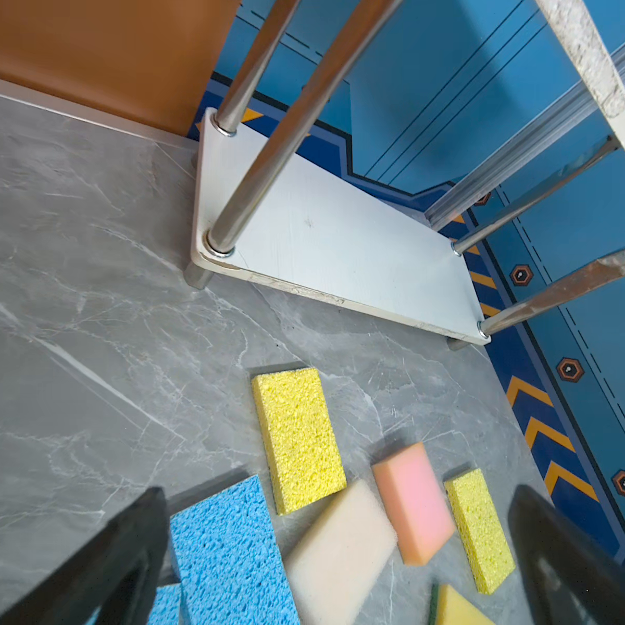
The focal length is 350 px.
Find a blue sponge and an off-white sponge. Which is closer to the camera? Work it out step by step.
Blue sponge: at (233, 578), depth ≈ 26.6 cm
Off-white sponge: at (334, 565), depth ≈ 30.7 cm
Comparison: 26.6 < 30.7
Closer: blue sponge
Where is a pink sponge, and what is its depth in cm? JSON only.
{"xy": [410, 491], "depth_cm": 39.4}
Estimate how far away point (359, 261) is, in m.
0.455
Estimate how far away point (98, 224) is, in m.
0.331
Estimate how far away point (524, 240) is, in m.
0.739
